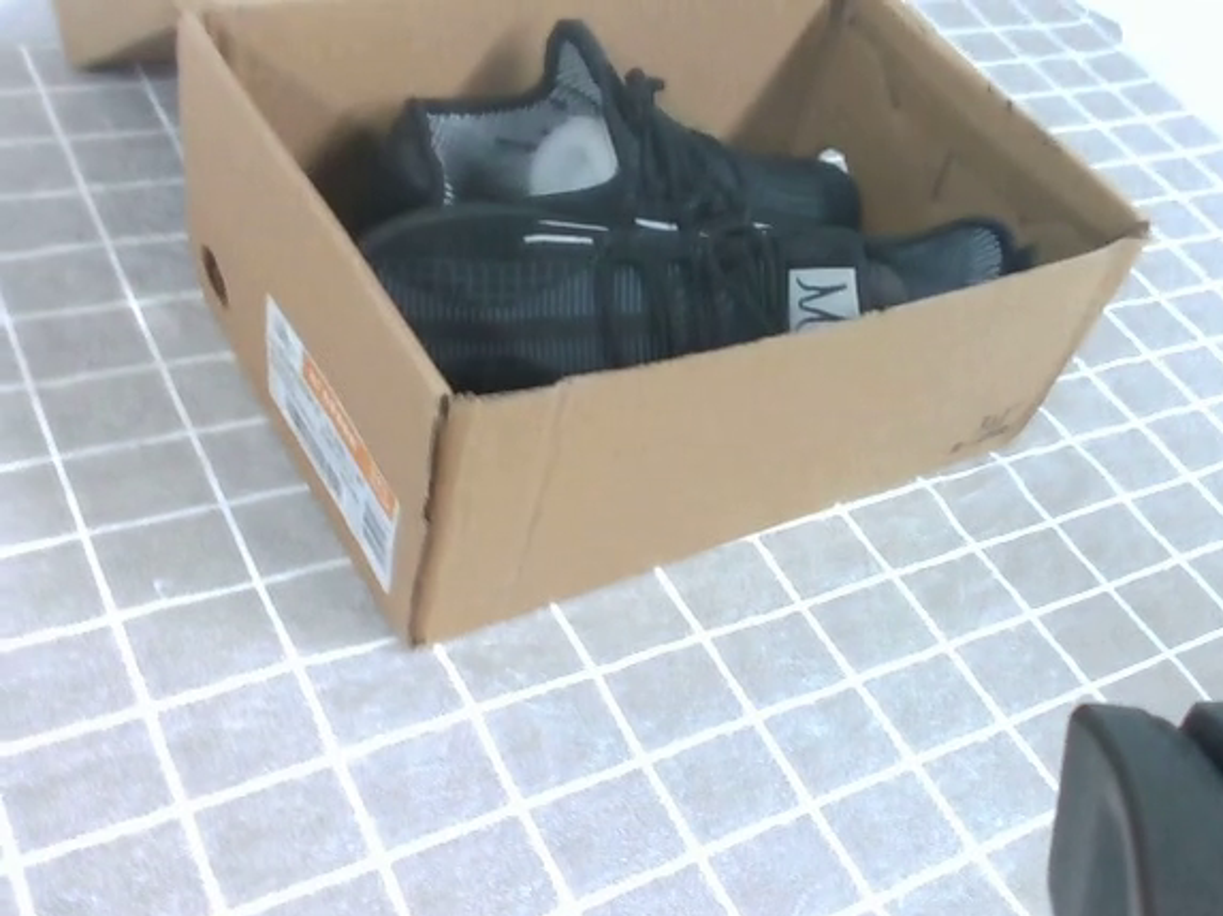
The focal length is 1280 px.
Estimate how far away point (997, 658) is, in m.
0.501
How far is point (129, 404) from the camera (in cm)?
48.0
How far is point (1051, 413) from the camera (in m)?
0.612
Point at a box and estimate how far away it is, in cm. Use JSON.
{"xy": [481, 511], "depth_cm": 39.3}
